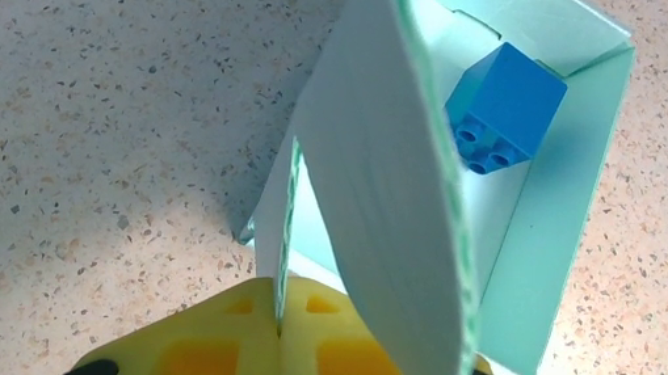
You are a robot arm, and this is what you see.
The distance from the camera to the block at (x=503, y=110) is 19.9 centimeters.
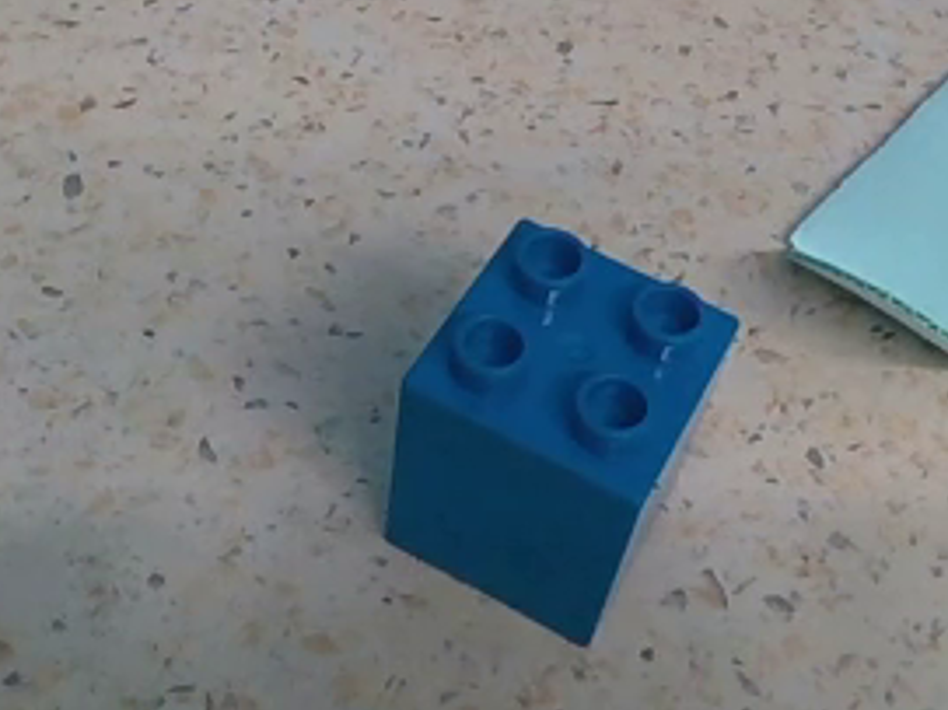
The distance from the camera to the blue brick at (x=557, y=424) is 15.9 centimeters.
